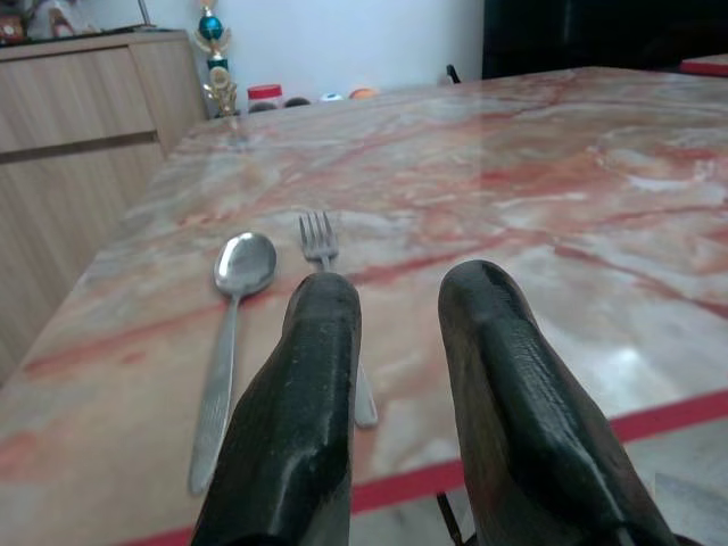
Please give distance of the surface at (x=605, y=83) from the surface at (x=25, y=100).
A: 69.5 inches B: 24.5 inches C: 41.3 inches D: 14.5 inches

C

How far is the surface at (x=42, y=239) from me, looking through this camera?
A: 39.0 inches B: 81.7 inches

A

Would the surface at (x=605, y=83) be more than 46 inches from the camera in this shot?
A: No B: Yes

A

